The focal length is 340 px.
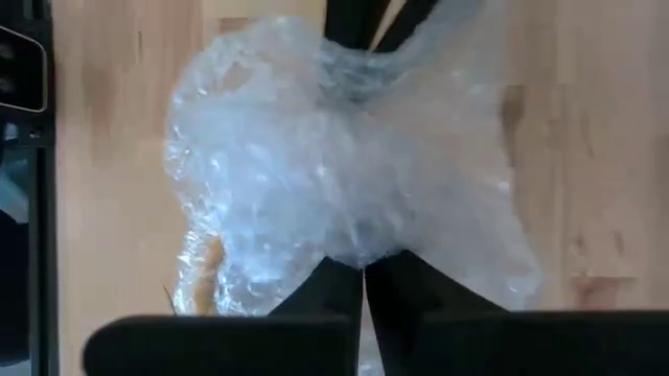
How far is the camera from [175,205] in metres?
0.21

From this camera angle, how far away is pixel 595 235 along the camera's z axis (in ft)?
0.65

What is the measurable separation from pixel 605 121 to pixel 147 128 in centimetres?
27.4

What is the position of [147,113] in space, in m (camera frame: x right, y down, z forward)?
(-0.113, -0.047, 0.207)

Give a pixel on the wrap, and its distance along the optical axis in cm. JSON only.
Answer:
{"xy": [361, 245], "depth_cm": 8.8}

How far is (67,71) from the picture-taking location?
0.683ft

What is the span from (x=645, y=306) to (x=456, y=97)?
166 millimetres

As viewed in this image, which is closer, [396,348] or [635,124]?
[396,348]

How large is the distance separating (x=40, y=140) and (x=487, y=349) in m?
0.26

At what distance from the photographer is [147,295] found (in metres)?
0.21

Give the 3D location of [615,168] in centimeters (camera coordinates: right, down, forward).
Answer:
(16.6, -1.2, 19.7)

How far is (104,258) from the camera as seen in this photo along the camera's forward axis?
0.21m

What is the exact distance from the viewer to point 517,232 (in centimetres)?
19.9

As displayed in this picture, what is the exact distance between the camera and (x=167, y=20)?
206mm

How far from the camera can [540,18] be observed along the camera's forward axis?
0.649ft

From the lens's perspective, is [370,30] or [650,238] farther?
[650,238]

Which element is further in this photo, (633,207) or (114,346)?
(633,207)

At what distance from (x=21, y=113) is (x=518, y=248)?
293 millimetres
